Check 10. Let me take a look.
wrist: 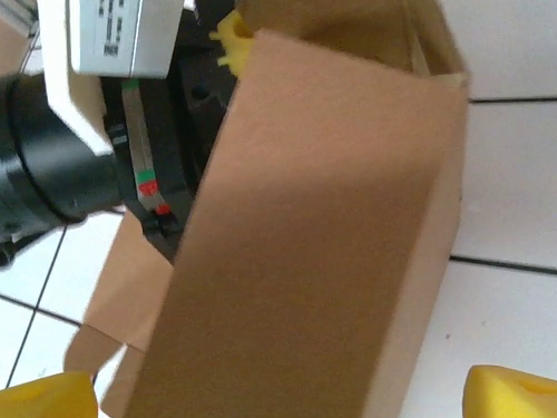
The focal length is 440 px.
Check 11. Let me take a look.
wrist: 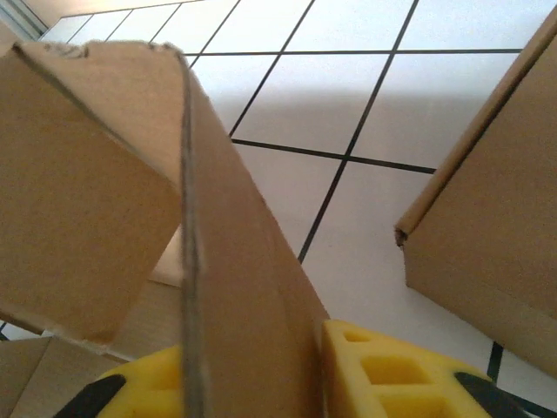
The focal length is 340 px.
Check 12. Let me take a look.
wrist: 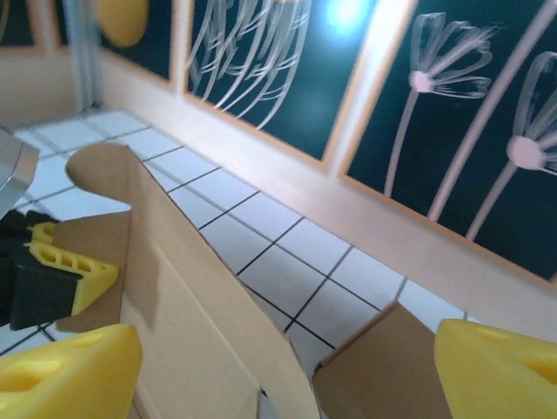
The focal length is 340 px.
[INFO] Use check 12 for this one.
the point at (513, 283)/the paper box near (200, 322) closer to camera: The paper box near (200, 322)
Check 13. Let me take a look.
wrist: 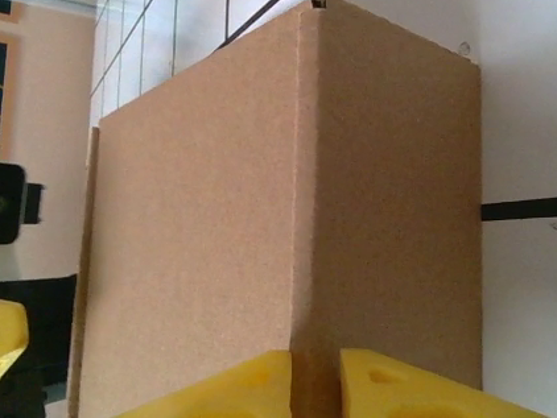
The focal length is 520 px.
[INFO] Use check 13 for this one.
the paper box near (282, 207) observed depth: 9.8 cm
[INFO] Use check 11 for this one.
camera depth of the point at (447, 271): 12.4 cm
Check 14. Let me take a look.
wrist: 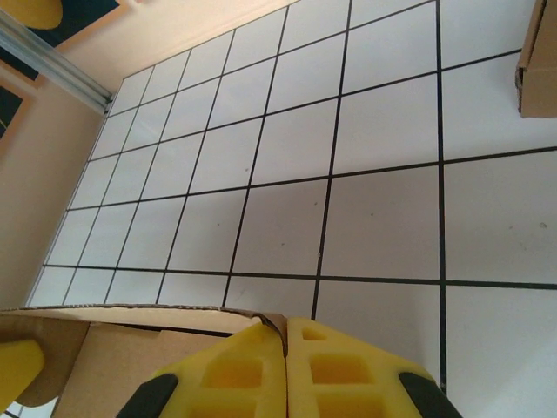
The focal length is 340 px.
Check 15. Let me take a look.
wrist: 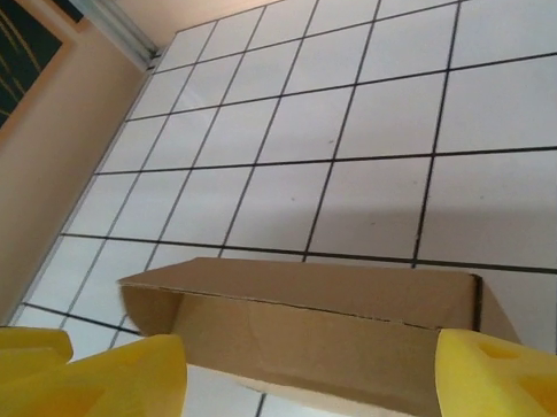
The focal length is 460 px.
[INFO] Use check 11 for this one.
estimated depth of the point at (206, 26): 38.0 cm
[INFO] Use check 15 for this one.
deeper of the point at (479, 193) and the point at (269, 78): The point at (269, 78)
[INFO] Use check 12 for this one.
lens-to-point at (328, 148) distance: 54.1 cm
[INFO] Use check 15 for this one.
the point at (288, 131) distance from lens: 50.3 cm
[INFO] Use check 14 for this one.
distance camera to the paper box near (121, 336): 16.8 cm
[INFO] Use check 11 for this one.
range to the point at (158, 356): 7.1 cm
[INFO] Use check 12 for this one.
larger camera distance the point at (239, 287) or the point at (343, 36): The point at (343, 36)
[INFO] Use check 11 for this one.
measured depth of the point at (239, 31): 34.8 cm
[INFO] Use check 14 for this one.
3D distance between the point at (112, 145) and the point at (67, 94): 21.7 cm
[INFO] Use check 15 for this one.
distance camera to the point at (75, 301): 55.0 cm
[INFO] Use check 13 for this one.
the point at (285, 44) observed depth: 10.0 cm
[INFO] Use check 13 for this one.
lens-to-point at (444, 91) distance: 11.1 cm
